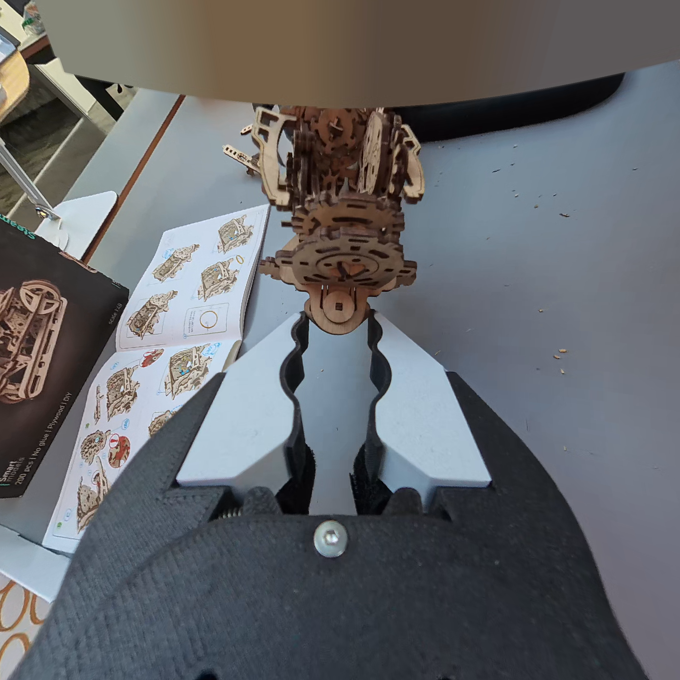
| the spot at (350,239) to the spot at (323,217) straight line (cm) | 1.3 |
| proximity winner the spot at (323,217) vs the spot at (419,472) | spot at (419,472) |
| the spot at (511,379)/the spot at (350,239) closer to camera | spot at (350,239) |
| camera range to the spot at (68,199) (cm) | 47.1 |
| distance from camera to the spot at (35,541) (cm) | 21.5 |
| d(the spot at (68,199), the spot at (419,472)) (cm) | 67.2 |
